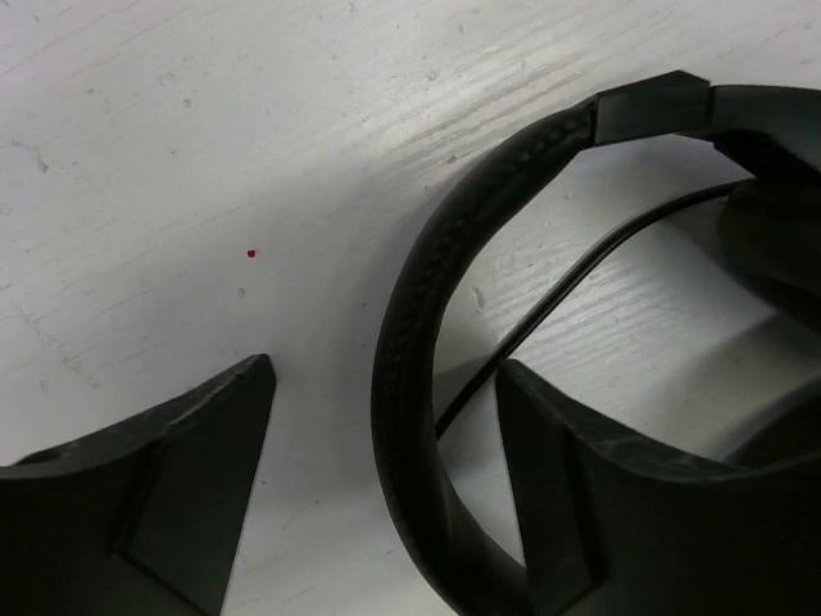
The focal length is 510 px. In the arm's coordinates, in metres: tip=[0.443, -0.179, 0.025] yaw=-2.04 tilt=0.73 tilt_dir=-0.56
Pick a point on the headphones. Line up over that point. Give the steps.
Headphones: at (762, 127)
Going straight down, the gripper lands at: (382, 369)
Error right in the picture ≈ 0.084 m
Error up in the picture ≈ 0.063 m
Picture right, in the arm's axes = (cos(yaw), sin(yaw)) = (cos(-2.04), sin(-2.04)) = (-0.452, -0.892)
Picture up, in the arm's axes = (-sin(yaw), cos(yaw)) = (0.892, -0.452)
Move = error right × picture right + error up × picture up = 0.084 × (-0.452, -0.892) + 0.063 × (0.892, -0.452) = (0.018, -0.103) m
Goal = tip + move = (0.443, -0.179) + (0.018, -0.103) = (0.461, -0.282) m
Length of the move = √(0.018² + (-0.103)²) = 0.105 m
Already lined up (within 0.02 m)? 0.105 ≥ 0.02, so no
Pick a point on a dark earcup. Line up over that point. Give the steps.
Dark earcup: at (767, 223)
Going straight down, the gripper lands at: (382, 369)
Error right in the picture ≈ 0.099 m
Error up in the picture ≈ 0.042 m
Picture right, in the arm's axes = (cos(yaw), sin(yaw)) = (cos(-2.04), sin(-2.04)) = (-0.452, -0.892)
Picture up, in the arm's axes = (-sin(yaw), cos(yaw)) = (0.892, -0.452)
Move = error right × picture right + error up × picture up = 0.099 × (-0.452, -0.892) + 0.042 × (0.892, -0.452) = (-0.007, -0.107) m
Goal = tip + move = (0.443, -0.179) + (-0.007, -0.107) = (0.436, -0.286) m
Length of the move = √((-0.007)² + (-0.107)²) = 0.107 m
Already lined up (within 0.02 m)? 0.107 ≥ 0.02, so no
